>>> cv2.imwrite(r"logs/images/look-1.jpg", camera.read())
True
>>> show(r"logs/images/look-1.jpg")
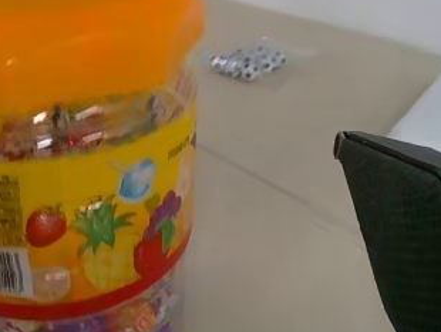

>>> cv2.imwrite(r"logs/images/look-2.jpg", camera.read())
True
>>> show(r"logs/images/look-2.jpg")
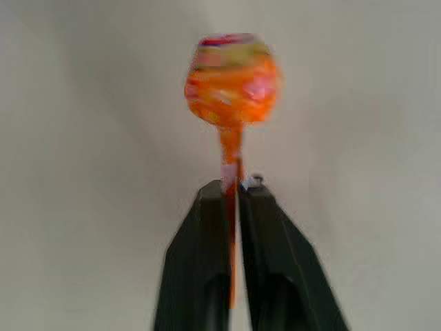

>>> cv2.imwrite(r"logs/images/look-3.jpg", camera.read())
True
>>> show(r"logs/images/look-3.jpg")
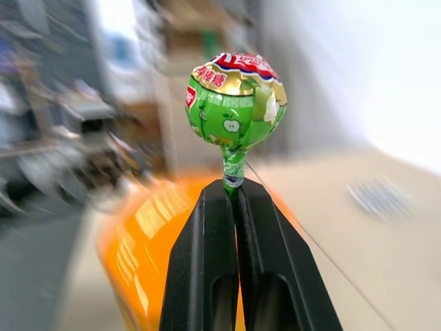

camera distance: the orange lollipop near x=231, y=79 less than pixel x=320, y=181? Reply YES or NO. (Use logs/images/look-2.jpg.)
YES.

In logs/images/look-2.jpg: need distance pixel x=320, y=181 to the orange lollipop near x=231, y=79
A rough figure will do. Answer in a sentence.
The estimated distance from the orange lollipop near x=231, y=79 to pixel x=320, y=181 is 6 centimeters.

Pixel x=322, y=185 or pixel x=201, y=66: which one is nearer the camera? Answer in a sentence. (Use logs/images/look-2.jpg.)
Out of pixel x=322, y=185 and pixel x=201, y=66, closest to the camera is pixel x=201, y=66.

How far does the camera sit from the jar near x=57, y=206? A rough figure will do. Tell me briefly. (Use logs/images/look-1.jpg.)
The depth of the jar near x=57, y=206 is 21 centimeters.

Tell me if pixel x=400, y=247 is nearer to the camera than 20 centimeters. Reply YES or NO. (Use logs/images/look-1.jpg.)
YES.

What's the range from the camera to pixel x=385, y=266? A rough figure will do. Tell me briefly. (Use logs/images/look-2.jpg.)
The depth at pixel x=385, y=266 is 11 centimeters.

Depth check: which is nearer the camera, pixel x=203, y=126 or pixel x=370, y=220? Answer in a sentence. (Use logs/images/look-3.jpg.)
Weighing pixel x=203, y=126 against pixel x=370, y=220 for camera distance, the nearer is pixel x=203, y=126.

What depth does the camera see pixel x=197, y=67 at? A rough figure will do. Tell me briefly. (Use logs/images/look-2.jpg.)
Looking through the camera, pixel x=197, y=67 is about 8 centimeters away.

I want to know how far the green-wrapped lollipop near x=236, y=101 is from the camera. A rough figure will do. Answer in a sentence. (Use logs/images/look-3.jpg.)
From the lens, the green-wrapped lollipop near x=236, y=101 is about 8 centimeters away.

